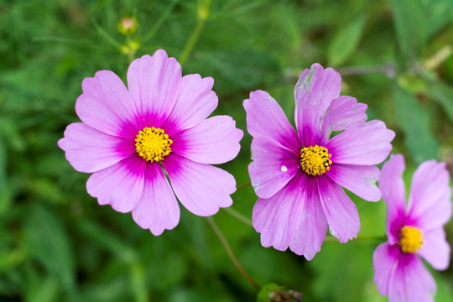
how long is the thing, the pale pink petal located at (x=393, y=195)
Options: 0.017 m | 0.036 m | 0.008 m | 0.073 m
0.036 m
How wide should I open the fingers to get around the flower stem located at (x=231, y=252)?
0.002 m
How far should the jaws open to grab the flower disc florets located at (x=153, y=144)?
0.014 m
